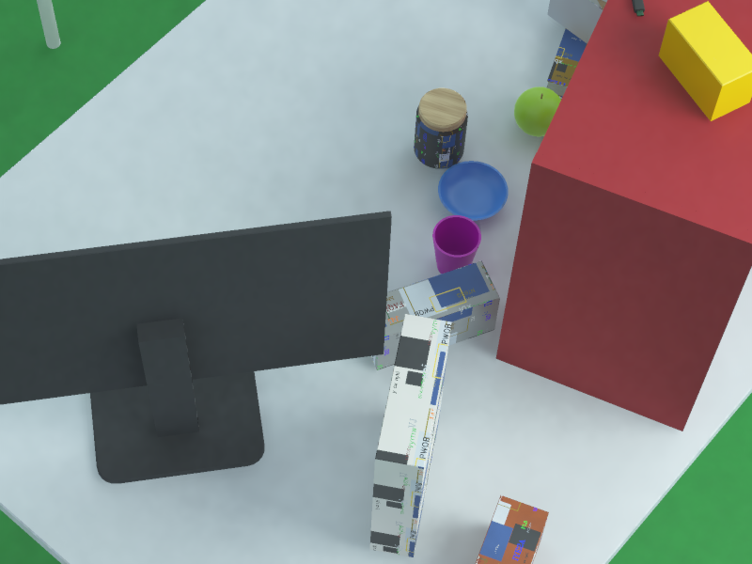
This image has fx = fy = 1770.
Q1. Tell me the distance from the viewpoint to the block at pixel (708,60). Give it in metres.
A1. 1.97

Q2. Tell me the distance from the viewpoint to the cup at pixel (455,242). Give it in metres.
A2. 2.47

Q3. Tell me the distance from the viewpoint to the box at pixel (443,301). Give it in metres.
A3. 2.34

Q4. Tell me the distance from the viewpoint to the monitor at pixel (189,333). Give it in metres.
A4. 2.15

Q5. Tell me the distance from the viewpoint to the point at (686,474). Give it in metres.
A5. 3.13

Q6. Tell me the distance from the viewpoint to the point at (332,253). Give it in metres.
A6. 2.04

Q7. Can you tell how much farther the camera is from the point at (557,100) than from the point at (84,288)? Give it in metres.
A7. 0.53

